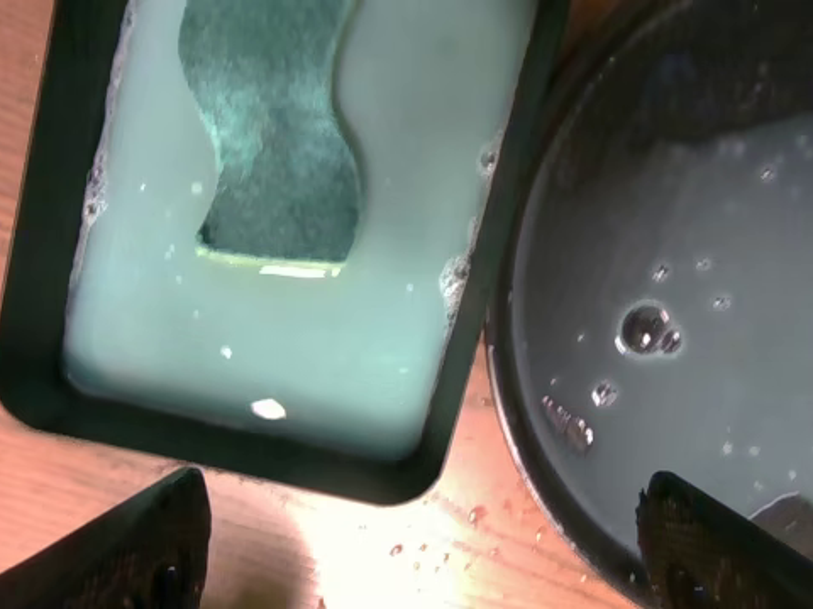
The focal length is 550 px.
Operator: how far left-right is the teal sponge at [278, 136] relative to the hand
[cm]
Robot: left: 6.0 centimetres
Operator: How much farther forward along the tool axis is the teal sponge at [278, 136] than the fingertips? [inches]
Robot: ~6.3 inches
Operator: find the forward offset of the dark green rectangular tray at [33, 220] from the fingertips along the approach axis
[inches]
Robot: ~5.5 inches
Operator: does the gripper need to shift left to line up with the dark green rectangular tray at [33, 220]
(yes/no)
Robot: yes
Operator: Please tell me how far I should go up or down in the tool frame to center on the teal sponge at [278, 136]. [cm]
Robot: up: 3.6 centimetres
